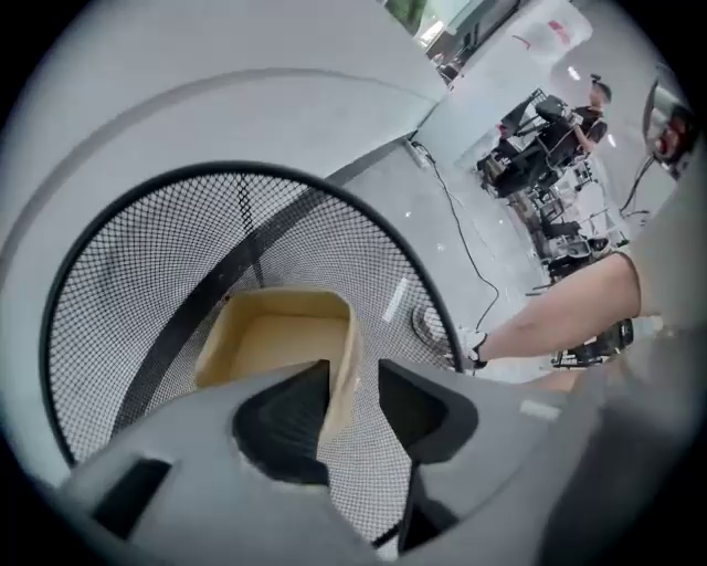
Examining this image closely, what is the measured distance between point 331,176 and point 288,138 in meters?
0.212

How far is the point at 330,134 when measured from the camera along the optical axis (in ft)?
0.677

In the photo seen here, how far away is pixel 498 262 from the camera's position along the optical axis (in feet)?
2.555

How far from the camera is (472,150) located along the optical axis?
923 mm

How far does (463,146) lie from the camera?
0.663 meters

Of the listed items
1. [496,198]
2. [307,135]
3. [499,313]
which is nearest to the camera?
[307,135]

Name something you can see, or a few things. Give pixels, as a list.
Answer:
- trash bin [123, 275]

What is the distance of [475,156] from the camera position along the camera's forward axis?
0.945m

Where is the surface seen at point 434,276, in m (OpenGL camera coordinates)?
(0.260, 0.006, -0.503)

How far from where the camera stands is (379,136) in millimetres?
384

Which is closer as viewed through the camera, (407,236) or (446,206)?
(407,236)

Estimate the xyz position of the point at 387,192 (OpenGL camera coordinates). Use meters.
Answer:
(0.115, 0.294, -0.526)

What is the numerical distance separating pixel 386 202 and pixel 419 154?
486 millimetres

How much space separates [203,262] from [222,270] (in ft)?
0.178

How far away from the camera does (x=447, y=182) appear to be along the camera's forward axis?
2.588 feet

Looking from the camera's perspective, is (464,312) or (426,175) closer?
(464,312)

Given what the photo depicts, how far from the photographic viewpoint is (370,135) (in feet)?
1.085

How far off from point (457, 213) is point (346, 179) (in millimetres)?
597
